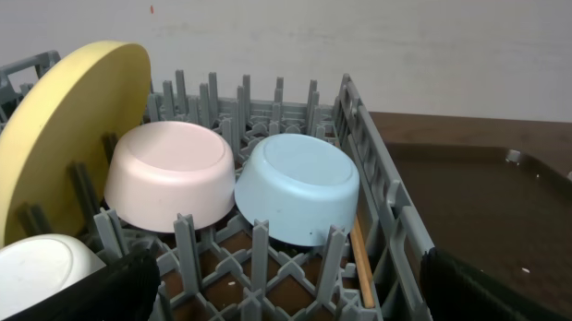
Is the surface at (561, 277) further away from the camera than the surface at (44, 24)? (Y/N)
N

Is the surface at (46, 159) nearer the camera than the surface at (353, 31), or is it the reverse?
The surface at (46, 159) is closer to the camera.

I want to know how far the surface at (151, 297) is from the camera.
The depth is 9.1 cm.

